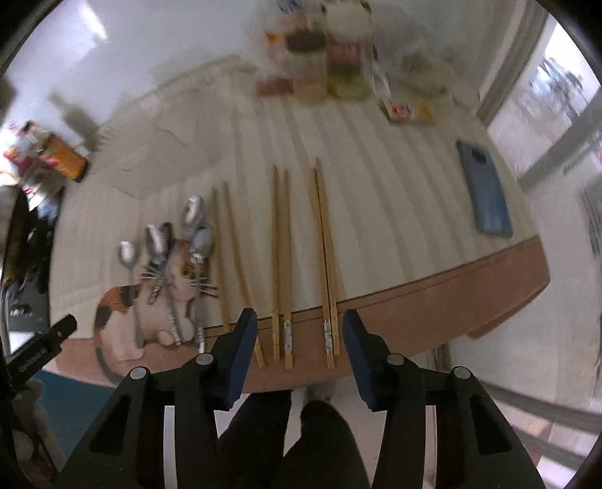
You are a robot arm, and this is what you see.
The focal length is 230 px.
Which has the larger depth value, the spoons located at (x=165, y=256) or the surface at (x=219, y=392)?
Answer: the spoons located at (x=165, y=256)
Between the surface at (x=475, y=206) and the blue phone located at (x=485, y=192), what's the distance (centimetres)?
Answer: about 3.7 centimetres
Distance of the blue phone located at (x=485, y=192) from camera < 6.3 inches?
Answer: no
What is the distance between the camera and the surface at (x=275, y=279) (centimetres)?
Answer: about 22.1 centimetres
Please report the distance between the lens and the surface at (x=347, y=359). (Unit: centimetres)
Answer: about 19.6 centimetres
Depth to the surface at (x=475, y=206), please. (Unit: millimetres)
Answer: about 219 millimetres
